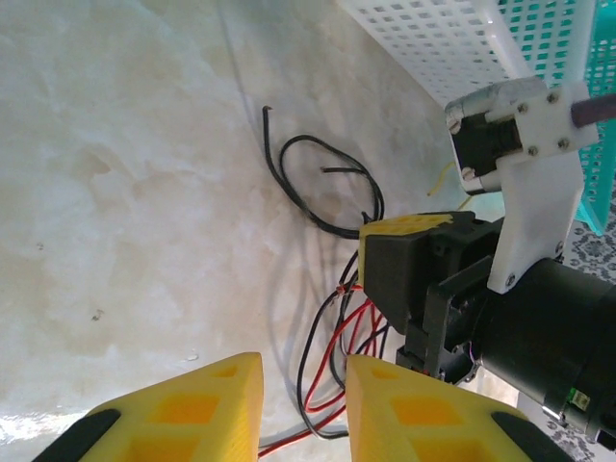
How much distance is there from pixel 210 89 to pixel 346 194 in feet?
0.418

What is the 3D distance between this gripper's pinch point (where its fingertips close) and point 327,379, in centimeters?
20.8

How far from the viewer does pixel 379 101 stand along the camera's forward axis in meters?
0.304

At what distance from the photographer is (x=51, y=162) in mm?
152

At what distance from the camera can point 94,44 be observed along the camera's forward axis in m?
0.159

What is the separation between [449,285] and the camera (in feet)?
0.475

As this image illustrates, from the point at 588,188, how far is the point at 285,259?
0.506 m

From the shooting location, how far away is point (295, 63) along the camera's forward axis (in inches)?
9.41

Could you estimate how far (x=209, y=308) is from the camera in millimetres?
209

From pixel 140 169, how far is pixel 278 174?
83 millimetres

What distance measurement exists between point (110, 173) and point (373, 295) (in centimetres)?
14.5

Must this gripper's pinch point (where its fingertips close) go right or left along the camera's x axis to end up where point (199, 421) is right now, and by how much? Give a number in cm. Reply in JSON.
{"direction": "left", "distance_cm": 1.9}

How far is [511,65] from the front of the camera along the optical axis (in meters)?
0.217

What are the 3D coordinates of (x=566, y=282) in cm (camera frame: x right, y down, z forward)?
(10.4, 1.9, 14.7)

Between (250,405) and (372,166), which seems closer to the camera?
(250,405)

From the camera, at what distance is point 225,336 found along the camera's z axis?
0.717ft

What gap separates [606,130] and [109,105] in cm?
63.9

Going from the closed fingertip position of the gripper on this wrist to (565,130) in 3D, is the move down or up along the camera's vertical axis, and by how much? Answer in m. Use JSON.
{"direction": "up", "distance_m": 0.070}

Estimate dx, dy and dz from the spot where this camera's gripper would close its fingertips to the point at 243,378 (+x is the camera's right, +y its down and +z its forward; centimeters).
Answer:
(-1.3, -0.5, -1.8)

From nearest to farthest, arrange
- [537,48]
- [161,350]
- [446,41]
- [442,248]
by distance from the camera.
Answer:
[442,248]
[161,350]
[446,41]
[537,48]

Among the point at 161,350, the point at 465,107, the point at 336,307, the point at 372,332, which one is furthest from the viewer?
the point at 372,332

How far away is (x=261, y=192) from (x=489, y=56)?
16.6cm

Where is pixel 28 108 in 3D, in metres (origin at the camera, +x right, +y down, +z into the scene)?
(-0.106, -0.049, 0.145)

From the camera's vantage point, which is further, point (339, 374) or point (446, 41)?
point (339, 374)

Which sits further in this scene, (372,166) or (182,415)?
(372,166)

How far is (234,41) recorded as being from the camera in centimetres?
20.7

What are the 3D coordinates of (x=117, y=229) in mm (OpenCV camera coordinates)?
(-84, -2, 172)
